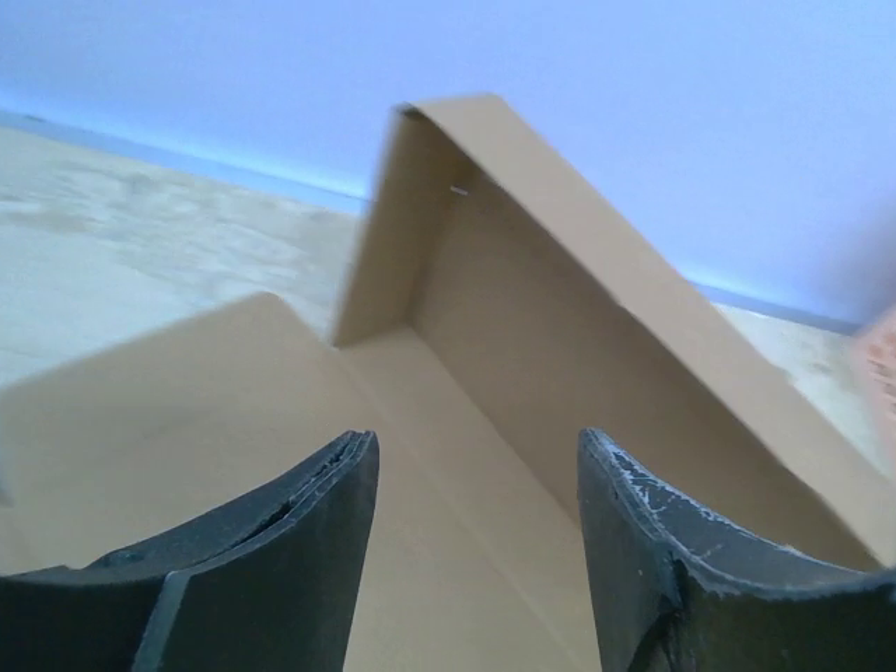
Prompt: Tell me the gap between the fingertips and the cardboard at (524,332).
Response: 20 centimetres.

